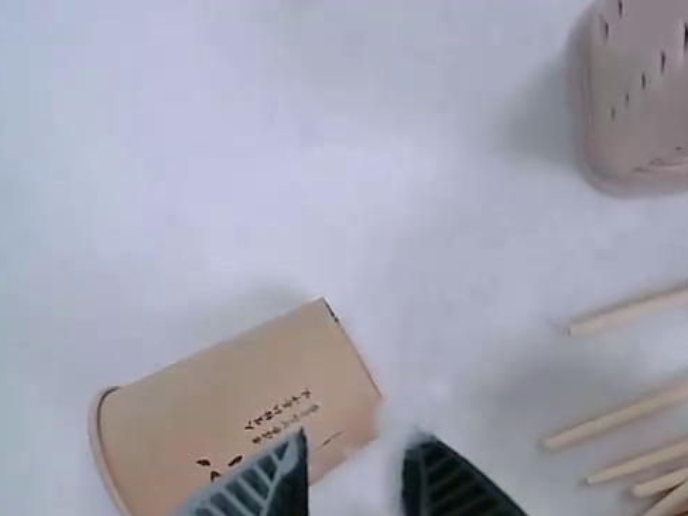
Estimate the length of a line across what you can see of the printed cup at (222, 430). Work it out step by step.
Actual size ≈ 8.4 cm
Opposite edges: (105, 480), (367, 369)
Size in pixels = √((367 - 105)² + (480 - 369)²) = 285 px
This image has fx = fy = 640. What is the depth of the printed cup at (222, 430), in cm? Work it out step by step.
Depth = focal length × actual size / size in pixels = 640 × 8.4 / 285 = 18.9 cm
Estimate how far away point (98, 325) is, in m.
0.256
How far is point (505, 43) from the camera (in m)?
0.230
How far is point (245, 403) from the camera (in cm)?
19.6
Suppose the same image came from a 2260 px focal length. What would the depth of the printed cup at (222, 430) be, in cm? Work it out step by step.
Depth = focal length × actual size / size in pixels = 2260 × 8.4 / 285 = 66.6 cm
